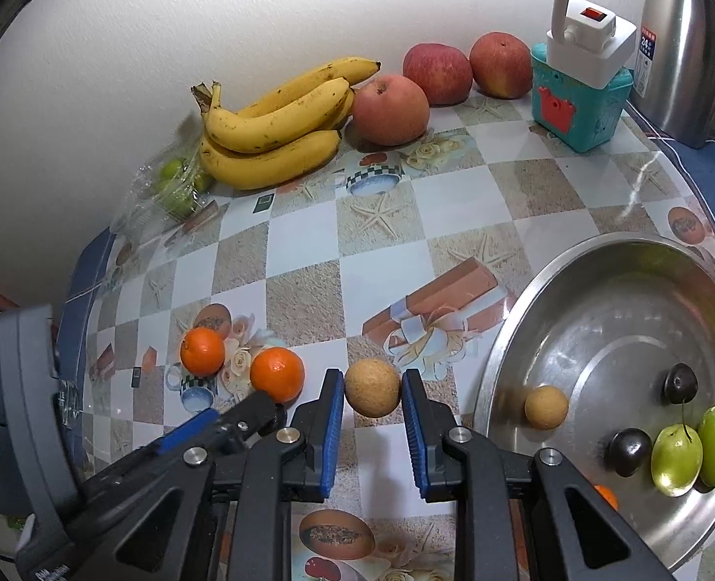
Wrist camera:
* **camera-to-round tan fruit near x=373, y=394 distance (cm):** 11.6
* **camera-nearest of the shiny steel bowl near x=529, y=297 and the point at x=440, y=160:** shiny steel bowl near x=529, y=297
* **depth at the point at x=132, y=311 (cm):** 30.8
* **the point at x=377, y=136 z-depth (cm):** 25.0
